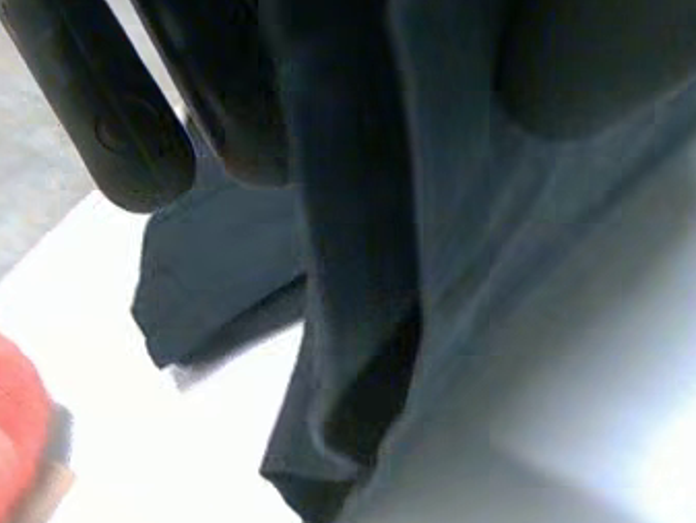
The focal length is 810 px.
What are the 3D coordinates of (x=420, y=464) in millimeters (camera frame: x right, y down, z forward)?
(26, 71, 292)

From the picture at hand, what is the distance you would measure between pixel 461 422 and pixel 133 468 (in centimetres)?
17.2

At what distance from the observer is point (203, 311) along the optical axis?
0.417m

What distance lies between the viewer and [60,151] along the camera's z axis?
0.718m

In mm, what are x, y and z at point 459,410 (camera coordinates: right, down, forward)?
(41, 54, 299)

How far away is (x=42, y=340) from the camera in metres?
0.557

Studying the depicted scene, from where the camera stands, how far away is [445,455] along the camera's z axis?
0.288m

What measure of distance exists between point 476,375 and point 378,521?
6.3cm

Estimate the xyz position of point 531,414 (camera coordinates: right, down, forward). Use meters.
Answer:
(0.063, 0.052, 0.281)

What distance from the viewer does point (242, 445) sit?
351 millimetres

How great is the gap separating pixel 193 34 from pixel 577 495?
18.6 cm

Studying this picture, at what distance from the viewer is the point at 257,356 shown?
39.1 cm

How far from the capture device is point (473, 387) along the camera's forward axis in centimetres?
30.2

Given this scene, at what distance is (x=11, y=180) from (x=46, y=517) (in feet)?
1.292

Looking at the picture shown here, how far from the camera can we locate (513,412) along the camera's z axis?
0.285m

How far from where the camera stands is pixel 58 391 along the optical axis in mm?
485
